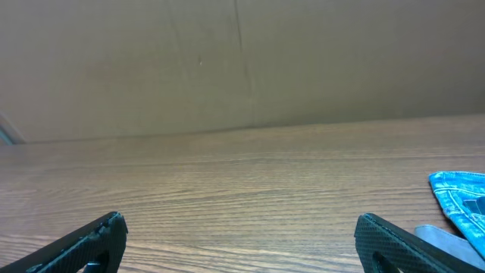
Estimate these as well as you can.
How far does the hand need to go straight ahead to be even with the grey garment at pixel 455,246? [inches] Tell me briefly. 4.0 in ahead.
Where's the grey garment at pixel 455,246 relative to the claw, left or right? Tell me briefly. Should be right.
